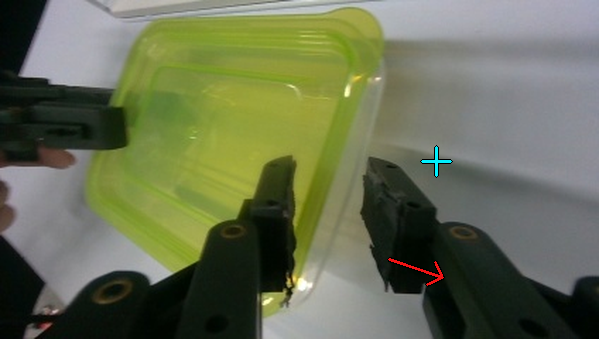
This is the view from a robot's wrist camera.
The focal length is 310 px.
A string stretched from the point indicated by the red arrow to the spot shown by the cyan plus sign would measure 2.8 inches.
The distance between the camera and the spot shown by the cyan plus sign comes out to 5.0 inches.
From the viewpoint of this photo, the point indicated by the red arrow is 2.6 inches away.
